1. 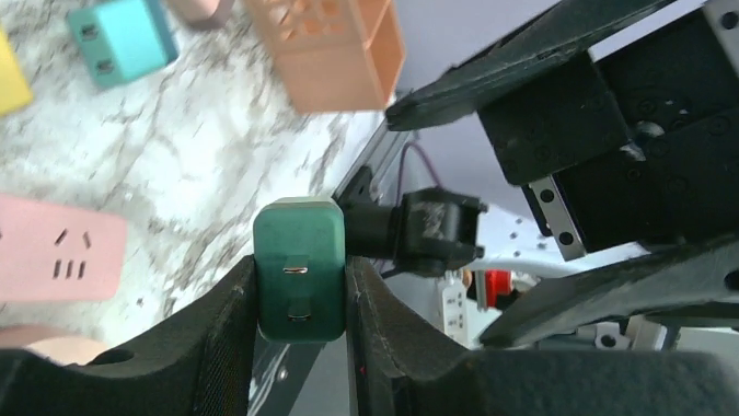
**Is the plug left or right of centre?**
left

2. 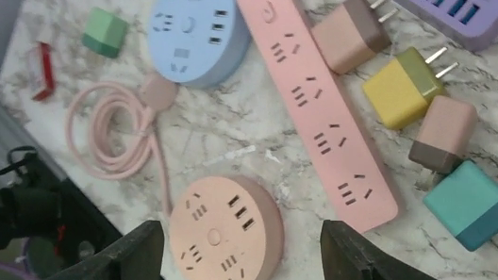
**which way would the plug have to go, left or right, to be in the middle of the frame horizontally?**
left

